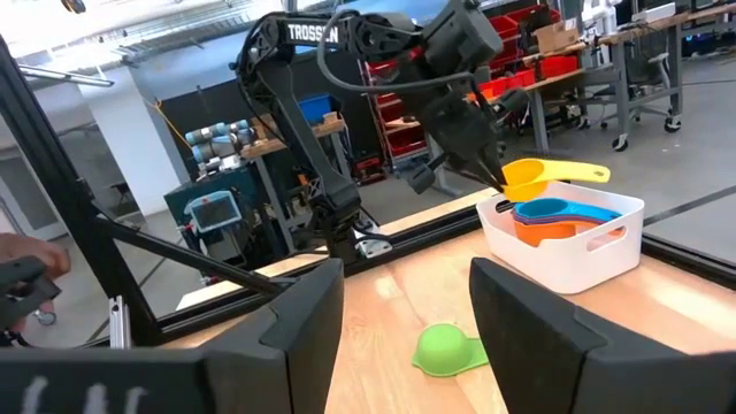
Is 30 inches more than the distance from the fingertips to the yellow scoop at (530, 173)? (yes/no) Yes.
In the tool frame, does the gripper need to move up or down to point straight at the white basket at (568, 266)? Down.
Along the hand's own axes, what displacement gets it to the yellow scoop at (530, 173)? 7.9 inches right, 2.9 inches down and 15.1 inches forward.
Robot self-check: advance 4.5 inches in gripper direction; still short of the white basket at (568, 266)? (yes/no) Yes.
